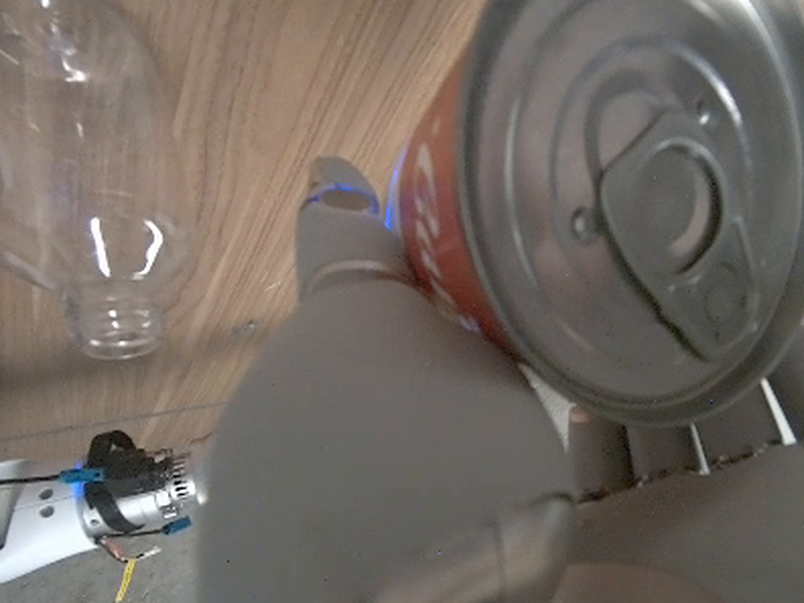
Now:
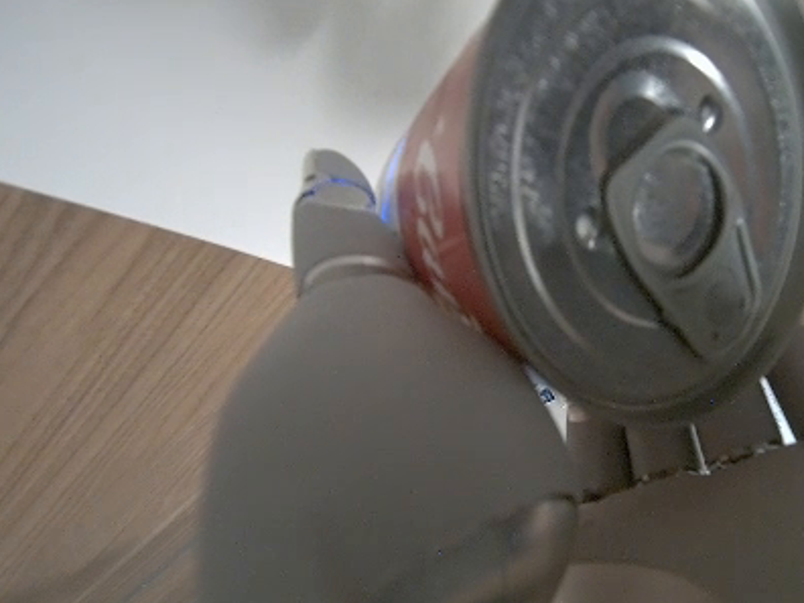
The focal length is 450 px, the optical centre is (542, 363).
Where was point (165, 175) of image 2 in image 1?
out of view
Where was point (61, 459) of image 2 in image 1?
[344, 127]
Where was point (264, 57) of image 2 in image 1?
out of view
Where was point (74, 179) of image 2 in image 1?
out of view
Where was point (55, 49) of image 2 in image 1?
out of view
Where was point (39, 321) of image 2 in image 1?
out of view
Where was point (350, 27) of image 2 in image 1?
out of view
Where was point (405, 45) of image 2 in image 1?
out of view
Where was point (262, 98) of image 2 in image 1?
out of view
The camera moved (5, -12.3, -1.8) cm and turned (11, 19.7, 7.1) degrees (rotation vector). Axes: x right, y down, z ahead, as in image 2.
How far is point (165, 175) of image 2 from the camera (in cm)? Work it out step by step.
Match in image 1: out of view, so can't triangulate
Estimated depth ≈ 14.9 cm
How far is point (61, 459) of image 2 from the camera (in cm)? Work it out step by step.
Match in image 1: (344, 127)
Lens distortion: small, but non-square pixels can throw off triangulation
Estimated depth ≈ 27.8 cm
